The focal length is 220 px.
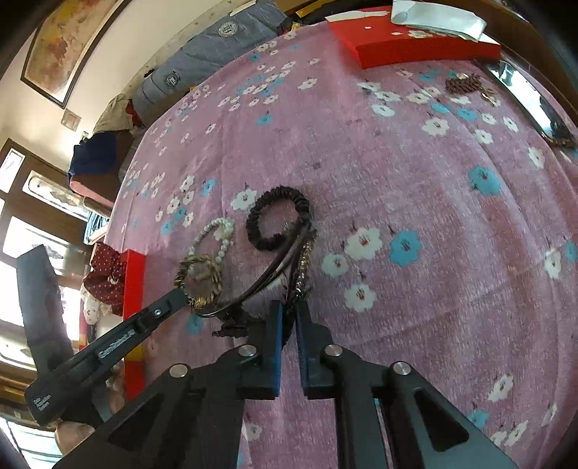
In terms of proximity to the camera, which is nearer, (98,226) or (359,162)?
(359,162)

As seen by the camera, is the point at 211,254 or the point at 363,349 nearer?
the point at 363,349

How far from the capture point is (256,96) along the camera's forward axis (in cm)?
27.2

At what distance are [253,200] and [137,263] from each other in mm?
194

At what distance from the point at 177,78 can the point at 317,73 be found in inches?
60.63

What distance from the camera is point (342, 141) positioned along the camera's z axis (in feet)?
0.576

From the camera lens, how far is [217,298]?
0.187 metres

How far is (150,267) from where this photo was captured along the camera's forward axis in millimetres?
258

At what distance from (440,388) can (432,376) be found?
0.011 metres

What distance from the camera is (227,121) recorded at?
28.0cm

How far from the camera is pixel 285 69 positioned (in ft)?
0.883

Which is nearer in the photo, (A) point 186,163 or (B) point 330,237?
(B) point 330,237

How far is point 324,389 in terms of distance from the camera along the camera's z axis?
6.7cm

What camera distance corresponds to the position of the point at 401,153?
5.76 inches

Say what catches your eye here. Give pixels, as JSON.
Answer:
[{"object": "braided hair tie", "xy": [202, 277]}]

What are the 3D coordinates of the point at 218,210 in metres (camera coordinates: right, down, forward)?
(-0.069, -0.040, 0.221)

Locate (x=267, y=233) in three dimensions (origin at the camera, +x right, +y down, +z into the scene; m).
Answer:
(-0.014, -0.012, 0.182)

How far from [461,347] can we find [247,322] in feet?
0.475
